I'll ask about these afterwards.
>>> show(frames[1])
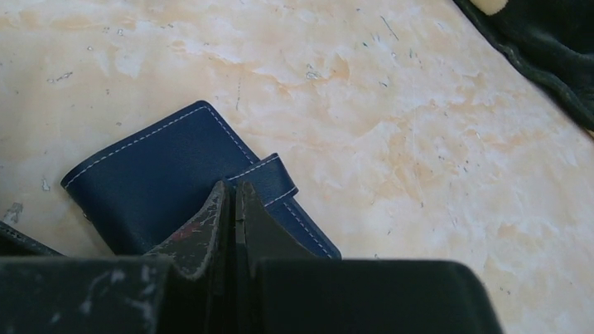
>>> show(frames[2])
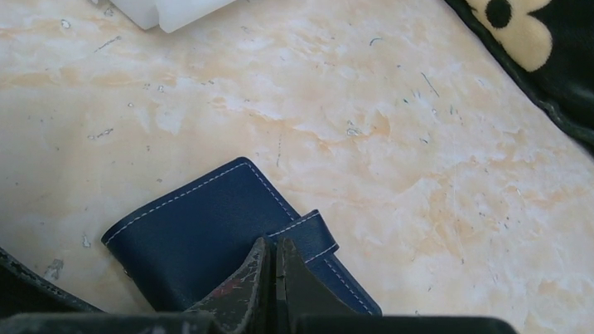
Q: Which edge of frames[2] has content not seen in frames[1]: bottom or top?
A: top
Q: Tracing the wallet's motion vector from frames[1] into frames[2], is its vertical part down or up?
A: down
